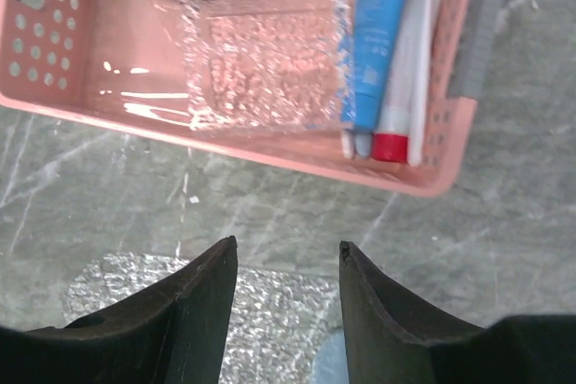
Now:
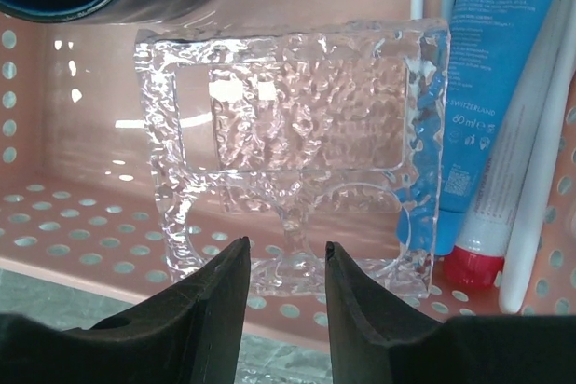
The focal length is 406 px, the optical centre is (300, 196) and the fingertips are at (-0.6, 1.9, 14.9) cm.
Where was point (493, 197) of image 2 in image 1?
[397, 94]
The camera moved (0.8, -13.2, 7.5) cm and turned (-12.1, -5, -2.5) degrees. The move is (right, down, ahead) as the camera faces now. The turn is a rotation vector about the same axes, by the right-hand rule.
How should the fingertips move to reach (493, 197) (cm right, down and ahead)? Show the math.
Same point in image 1: (397, 94)
Lens distortion: small
Corrected for the turn = (397, 94) rotated by (12.1, 5, 2.5) degrees = (452, -2)
Disparity in y = -2 − 197 = -199 px
Pixels from centre = -2 − 196 = -198 px
Depth = (focal length × move down − pixels from centre × move ahead) ÷ disparity = (406 × (-13.2) − (-198) × 7.5) ÷ (-199) = (-5359.2 − (-1485)) ÷ (-199) = -3874.2 ÷ (-199) = 19.5 cm
Right of the camera = (x − centre x) × depth ÷ focal length = (493 − 300) × 19.5 ÷ 406 = 9.3 cm
Down from the camera = (y − centre y) × depth ÷ focal length = (197 − 196) × 19.5 ÷ 406 = 0.0 cm
Offset = (right, down, depth) − fingertips = (9.3, 0.0, 19.5) − (-0.6, 1.9, 14.9) = (9.9, -1.9, 4.6) cm
Would the fingertips close on that exact spot? no
